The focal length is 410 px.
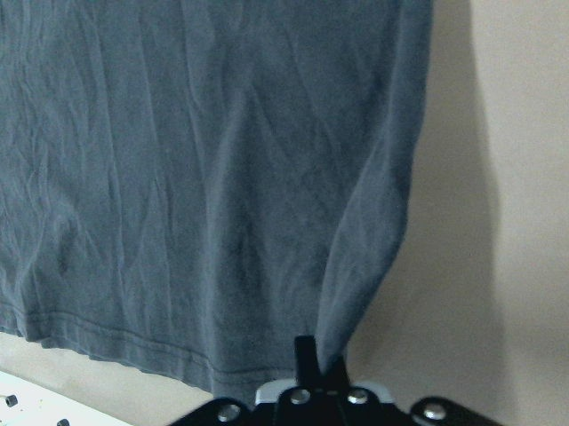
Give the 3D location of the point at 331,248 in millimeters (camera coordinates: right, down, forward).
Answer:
(21, 17, 193)

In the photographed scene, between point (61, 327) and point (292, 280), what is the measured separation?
0.708ft

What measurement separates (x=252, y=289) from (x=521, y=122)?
14.6cm

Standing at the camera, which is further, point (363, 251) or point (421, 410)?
point (363, 251)

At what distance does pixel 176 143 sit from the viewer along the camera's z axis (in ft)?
0.738

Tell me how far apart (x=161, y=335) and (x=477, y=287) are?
19.1 centimetres

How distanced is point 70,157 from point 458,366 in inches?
10.26

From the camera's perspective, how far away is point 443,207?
16.5 cm

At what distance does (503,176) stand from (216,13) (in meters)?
0.147

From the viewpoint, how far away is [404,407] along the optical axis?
0.627 feet

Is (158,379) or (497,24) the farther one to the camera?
(158,379)

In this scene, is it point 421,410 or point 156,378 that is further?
point 156,378

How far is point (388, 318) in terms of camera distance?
18.5 cm

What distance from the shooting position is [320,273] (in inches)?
7.85

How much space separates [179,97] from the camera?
218mm

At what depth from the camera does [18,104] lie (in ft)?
0.969

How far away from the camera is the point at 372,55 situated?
16.6 centimetres

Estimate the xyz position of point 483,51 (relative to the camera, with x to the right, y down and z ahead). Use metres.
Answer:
(0.071, -0.058, 0.148)

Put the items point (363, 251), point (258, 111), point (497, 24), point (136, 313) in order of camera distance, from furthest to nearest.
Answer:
1. point (136, 313)
2. point (258, 111)
3. point (363, 251)
4. point (497, 24)

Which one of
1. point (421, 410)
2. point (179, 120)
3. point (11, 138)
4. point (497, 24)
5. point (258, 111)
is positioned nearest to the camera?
point (421, 410)

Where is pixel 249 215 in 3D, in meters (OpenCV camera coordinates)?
(-0.019, 0.002, 0.210)

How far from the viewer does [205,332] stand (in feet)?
0.798

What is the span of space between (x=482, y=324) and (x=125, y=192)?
0.678ft
